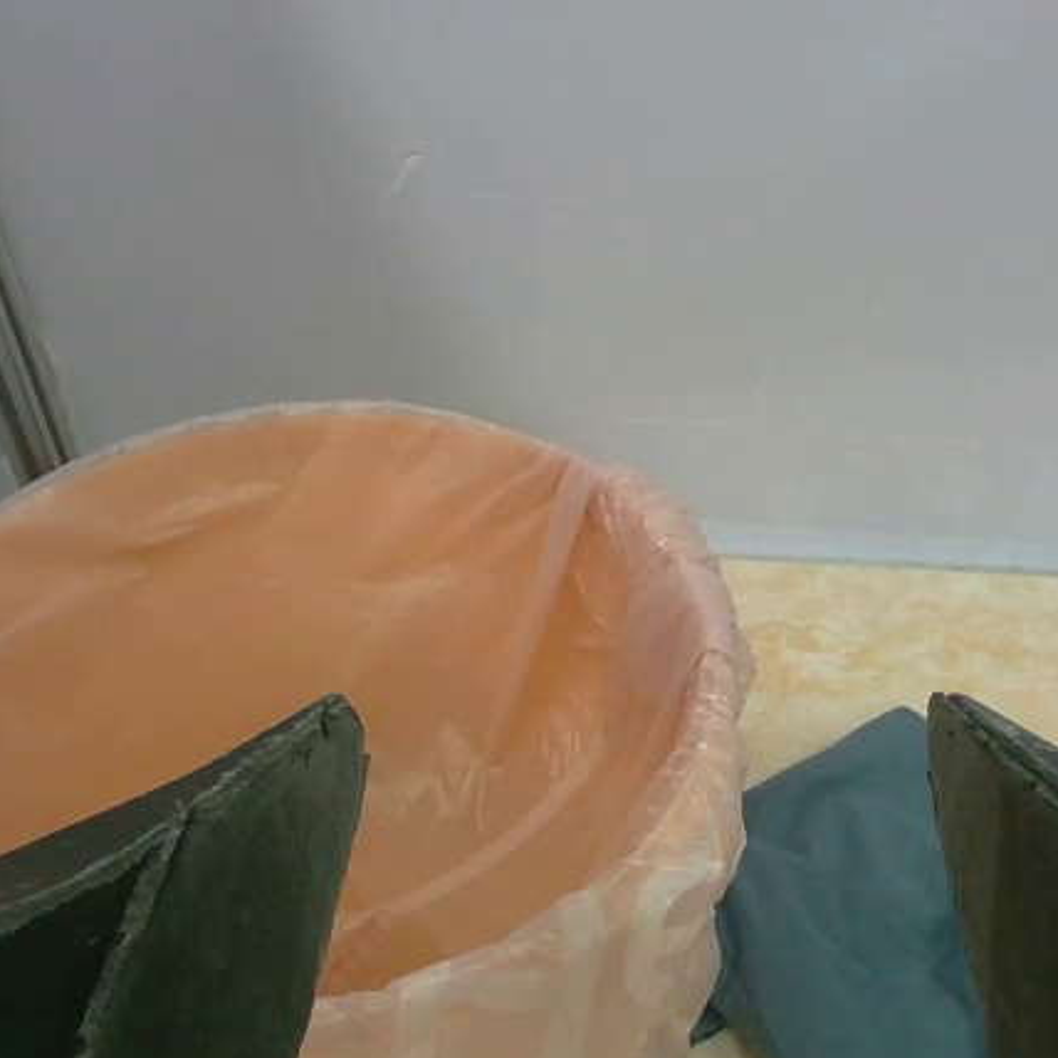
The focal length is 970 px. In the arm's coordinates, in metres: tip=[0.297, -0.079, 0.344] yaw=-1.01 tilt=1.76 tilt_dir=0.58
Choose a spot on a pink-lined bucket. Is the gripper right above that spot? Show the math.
Pink-lined bucket: pixel (283, 621)
Going straight down, the gripper lands at: (601, 1051)
Offset right in the picture: about -0.133 m
Offset up in the picture: about 0.186 m
Picture right, in the arm's axes = (cos(yaw), sin(yaw)) = (cos(-1.01), sin(-1.01)) = (0.532, -0.847)
Picture up, in the arm's axes = (-sin(yaw), cos(yaw)) = (0.847, 0.532)
Move = offset right * picture right + offset up * picture up = -0.133 * (0.532, -0.847) + 0.186 * (0.847, 0.532) = (0.087, 0.212) m
New position = tip + move = (0.297, -0.079) + (0.087, 0.212) = (0.384, 0.133) m
Distance to move = sqrt(0.087^2 + 0.212^2) = 0.229 m
Lined up (within 0.02 m)? 0.229 >= 0.02, so no
